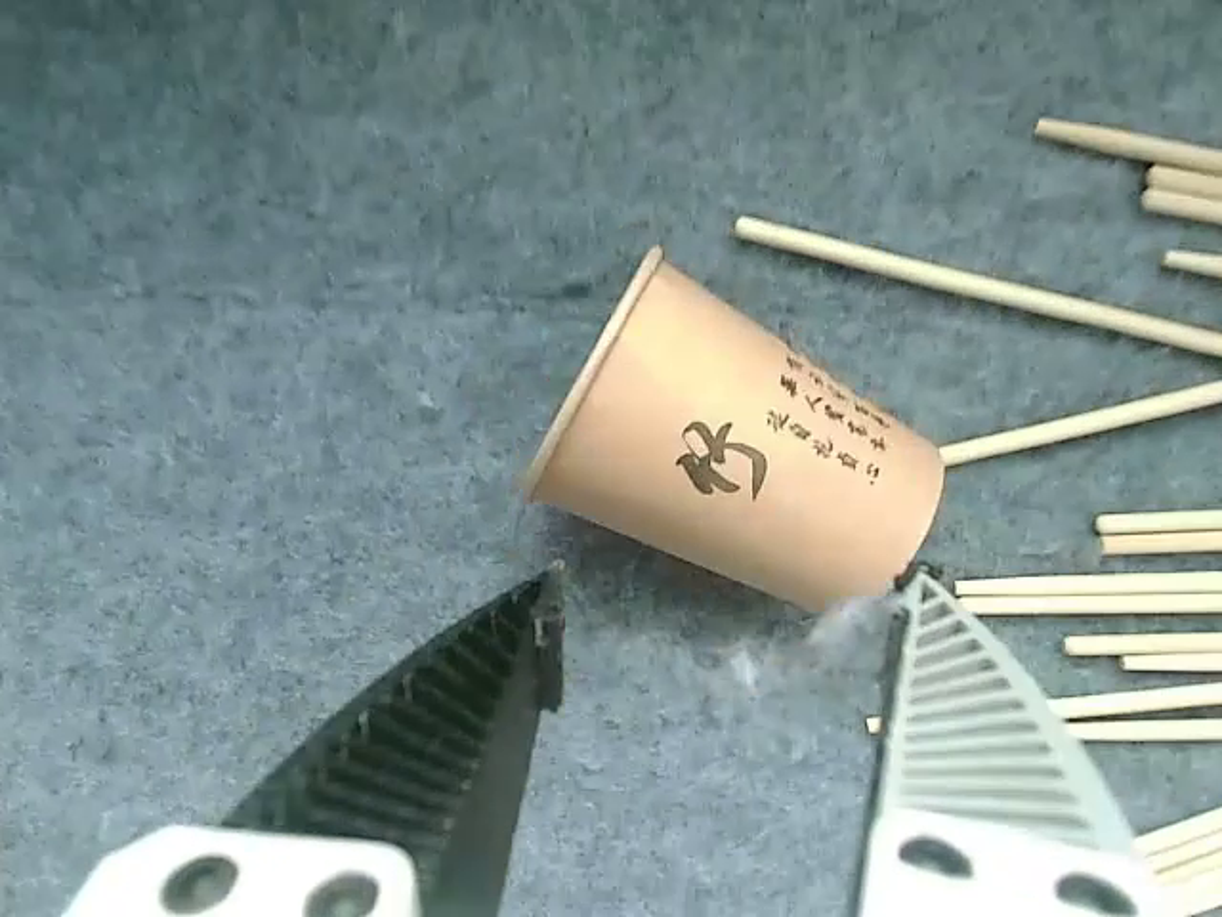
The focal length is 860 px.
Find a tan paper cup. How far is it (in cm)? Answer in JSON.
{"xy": [701, 440], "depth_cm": 19.2}
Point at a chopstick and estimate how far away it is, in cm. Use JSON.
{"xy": [1127, 144], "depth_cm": 23.0}
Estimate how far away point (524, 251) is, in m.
0.267
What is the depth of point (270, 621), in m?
0.297
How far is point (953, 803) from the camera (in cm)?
8.4
